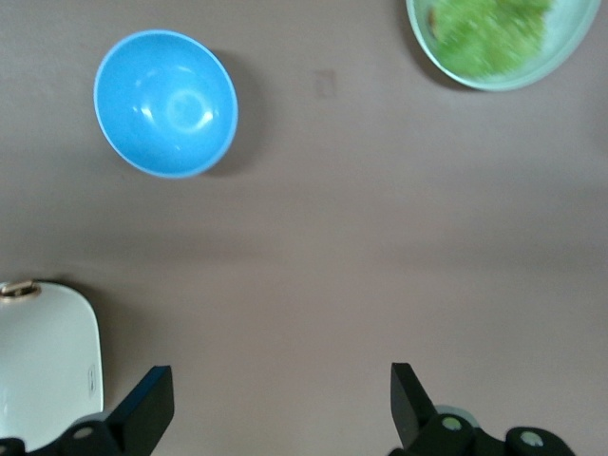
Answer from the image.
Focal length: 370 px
The range from the camera to the spot at pixel [199, 406] is 519 millimeters.
The distance separating the spot at pixel [199, 406] and the spot at pixel [252, 312] is roughly 169 millimeters.
Measured from the camera, the farther of the spot at pixel [355, 346] and the spot at pixel [66, 215] is the spot at pixel [355, 346].
The estimated distance from the spot at pixel [250, 86] to the spot at pixel [66, 215] is 263 millimeters.
